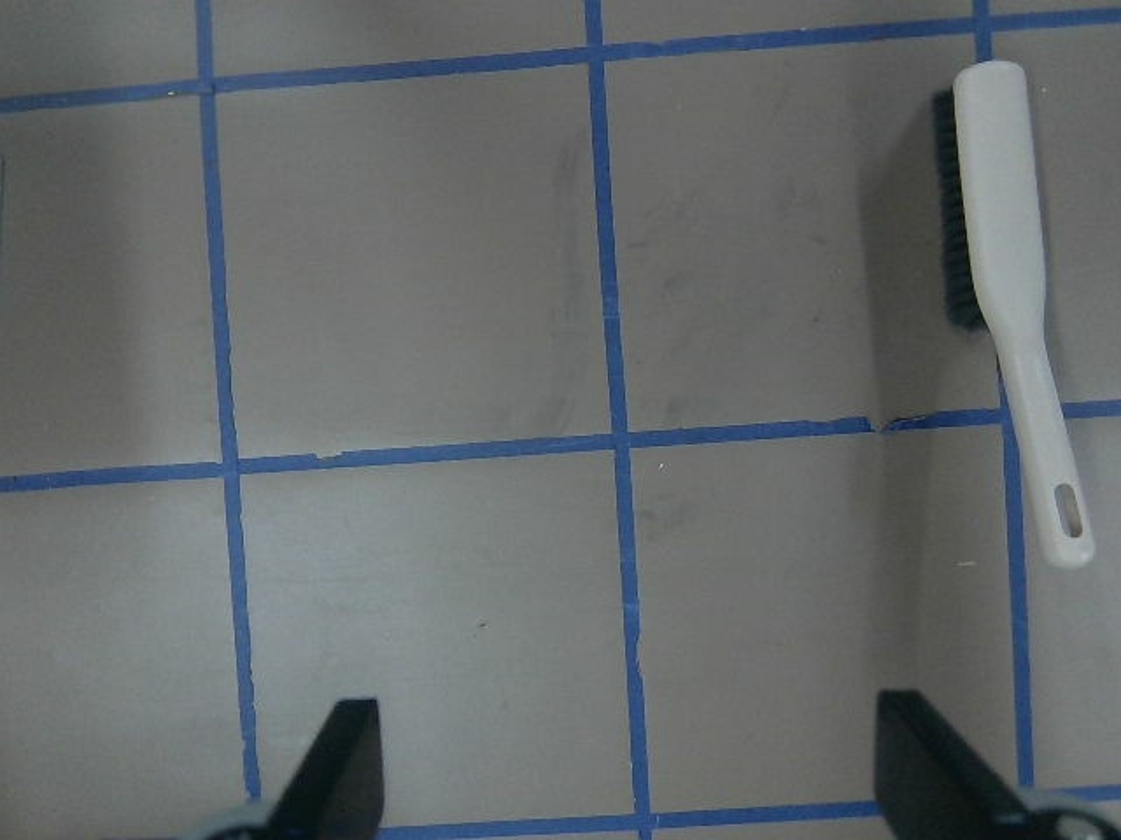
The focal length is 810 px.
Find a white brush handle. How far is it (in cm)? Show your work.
Location: (990, 91)
Endpoints: (982, 63), (1056, 565)
Size in the image = √((1056 − 982)² + (565 − 63)²) = 507 px
Physical size ≈ 27.8 cm
Distance = focal length × physical size ÷ size in the image = 810 × 27.8 ÷ 507 = 44.4 cm
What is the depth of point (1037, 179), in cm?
49.7
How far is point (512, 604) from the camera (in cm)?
50.9
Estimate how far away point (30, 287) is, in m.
0.512
